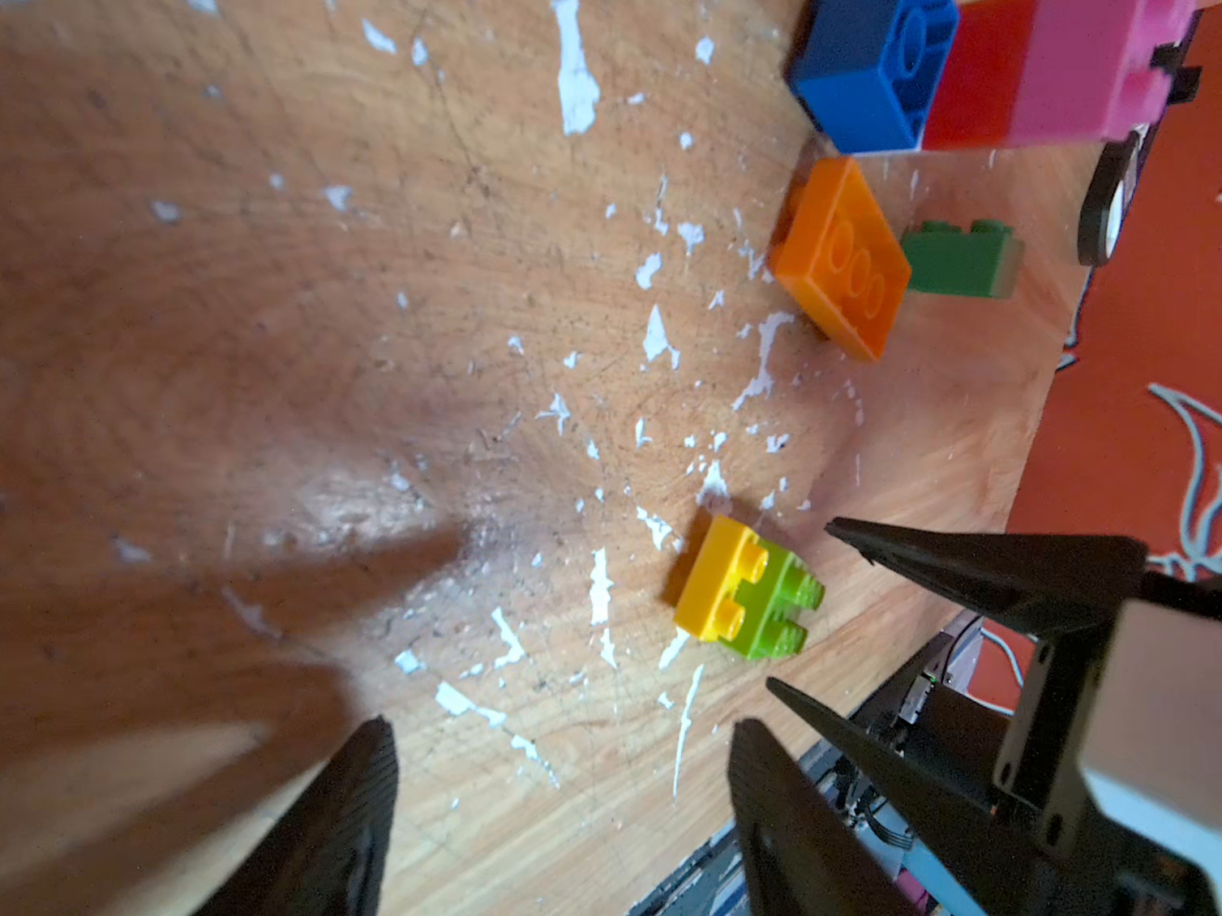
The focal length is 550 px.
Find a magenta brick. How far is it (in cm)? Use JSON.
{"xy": [1110, 15], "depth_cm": 11.9}
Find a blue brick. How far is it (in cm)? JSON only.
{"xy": [883, 32], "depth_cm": 11.8}
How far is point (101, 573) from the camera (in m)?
0.069
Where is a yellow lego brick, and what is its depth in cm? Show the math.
Pixel: (731, 559)
Edges: (698, 638), (746, 527)
Span in pixels = √((746 − 698)² + (638 − 527)²) = 121 px
Physical span ≈ 3.2 cm
Depth = focal length × physical span / span in pixels = 550 × 3.2 / 121 = 14.5 cm
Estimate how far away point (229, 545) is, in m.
0.078
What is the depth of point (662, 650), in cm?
16.4
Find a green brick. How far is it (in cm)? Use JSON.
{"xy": [958, 262], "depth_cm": 19.2}
